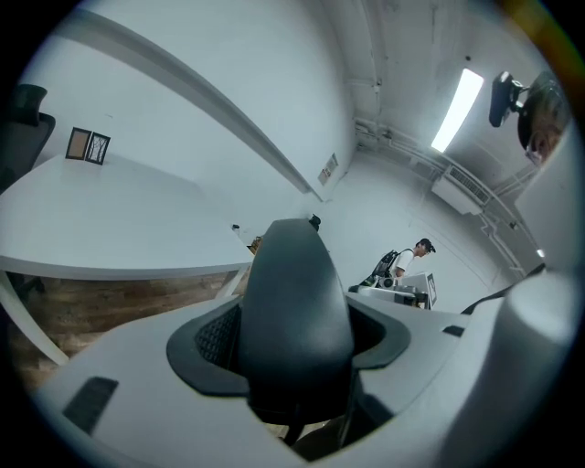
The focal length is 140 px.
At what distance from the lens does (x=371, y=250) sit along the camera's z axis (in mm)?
2298

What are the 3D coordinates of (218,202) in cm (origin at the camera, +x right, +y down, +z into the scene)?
(-72.4, -29.0, 123.9)

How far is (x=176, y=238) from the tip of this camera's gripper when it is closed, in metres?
0.486

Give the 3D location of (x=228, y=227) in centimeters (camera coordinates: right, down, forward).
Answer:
(-34.8, -2.7, 71.0)

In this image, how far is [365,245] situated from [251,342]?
266.9cm

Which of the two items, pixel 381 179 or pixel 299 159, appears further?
pixel 381 179

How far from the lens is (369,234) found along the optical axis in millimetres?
2338

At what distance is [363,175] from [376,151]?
57.3 centimetres

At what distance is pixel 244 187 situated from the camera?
4.510 feet

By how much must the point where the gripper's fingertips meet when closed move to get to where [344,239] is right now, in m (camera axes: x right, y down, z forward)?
(0.979, 0.097, 2.405)

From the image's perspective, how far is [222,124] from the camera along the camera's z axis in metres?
0.839

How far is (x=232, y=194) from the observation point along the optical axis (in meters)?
1.311

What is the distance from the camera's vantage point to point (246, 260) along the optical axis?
1.817 feet

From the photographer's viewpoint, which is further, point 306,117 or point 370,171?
point 370,171

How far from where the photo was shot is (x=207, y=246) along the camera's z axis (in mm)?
470

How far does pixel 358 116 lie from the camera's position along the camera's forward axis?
1.662m

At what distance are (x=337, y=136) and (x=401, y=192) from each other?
1.589 m

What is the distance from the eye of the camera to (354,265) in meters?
2.393

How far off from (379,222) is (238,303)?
275.2cm

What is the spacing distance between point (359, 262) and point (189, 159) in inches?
108.96

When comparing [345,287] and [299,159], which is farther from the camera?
[345,287]

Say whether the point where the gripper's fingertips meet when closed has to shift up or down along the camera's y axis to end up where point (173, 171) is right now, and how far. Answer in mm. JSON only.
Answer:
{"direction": "up", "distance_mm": 502}

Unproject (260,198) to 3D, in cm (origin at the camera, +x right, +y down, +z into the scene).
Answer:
(-38.2, -40.9, 164.3)

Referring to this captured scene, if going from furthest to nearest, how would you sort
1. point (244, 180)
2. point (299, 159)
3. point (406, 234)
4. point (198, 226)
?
1. point (406, 234)
2. point (299, 159)
3. point (244, 180)
4. point (198, 226)

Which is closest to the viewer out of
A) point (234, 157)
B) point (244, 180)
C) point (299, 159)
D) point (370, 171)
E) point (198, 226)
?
point (198, 226)

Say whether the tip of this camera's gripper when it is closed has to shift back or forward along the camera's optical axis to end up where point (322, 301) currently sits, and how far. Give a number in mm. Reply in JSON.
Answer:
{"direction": "back", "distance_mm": 29}

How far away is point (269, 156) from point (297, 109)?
1.825 feet
